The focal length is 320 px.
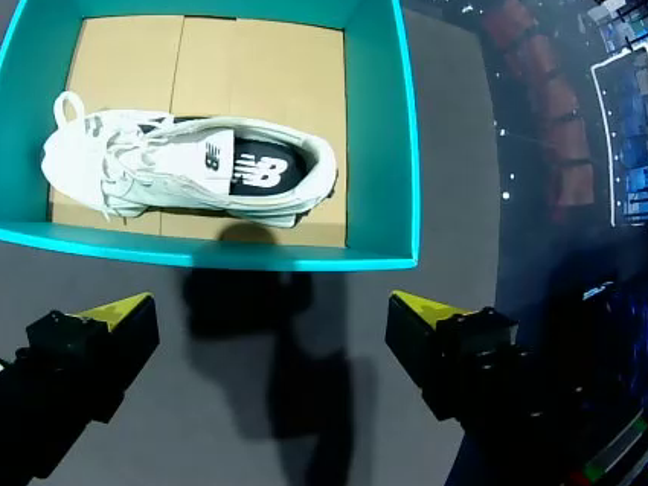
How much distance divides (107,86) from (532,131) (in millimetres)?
707

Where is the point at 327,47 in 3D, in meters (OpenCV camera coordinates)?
(0.012, -0.244, 0.356)

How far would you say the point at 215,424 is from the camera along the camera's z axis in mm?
349

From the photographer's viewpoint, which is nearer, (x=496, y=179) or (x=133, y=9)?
(x=133, y=9)

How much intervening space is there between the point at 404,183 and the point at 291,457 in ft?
1.27

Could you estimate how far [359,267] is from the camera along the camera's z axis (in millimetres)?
237

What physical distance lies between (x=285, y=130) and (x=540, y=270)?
1.821 feet

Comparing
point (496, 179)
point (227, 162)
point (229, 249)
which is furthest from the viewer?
point (496, 179)

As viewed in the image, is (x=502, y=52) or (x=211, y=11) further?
(x=502, y=52)

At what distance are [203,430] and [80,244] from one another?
29.6cm

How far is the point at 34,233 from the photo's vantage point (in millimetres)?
170

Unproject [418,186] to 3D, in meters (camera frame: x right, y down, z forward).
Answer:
(0.077, -0.043, 0.250)

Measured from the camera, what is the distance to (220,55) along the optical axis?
1.036 feet

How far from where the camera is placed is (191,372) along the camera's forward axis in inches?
13.25

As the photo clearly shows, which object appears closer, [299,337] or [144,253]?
[144,253]

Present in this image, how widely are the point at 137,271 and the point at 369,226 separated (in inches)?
9.92

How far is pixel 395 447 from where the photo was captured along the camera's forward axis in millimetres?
440

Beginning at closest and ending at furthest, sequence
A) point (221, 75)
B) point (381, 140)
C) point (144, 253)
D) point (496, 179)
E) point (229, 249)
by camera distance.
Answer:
point (144, 253), point (229, 249), point (381, 140), point (221, 75), point (496, 179)

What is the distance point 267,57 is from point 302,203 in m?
0.21

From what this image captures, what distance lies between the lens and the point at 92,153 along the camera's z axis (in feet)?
0.71

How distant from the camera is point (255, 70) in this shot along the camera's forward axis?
33.1cm

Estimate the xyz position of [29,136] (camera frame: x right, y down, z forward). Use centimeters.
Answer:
(-28.6, -9.2, 20.6)

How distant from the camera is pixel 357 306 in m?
0.40
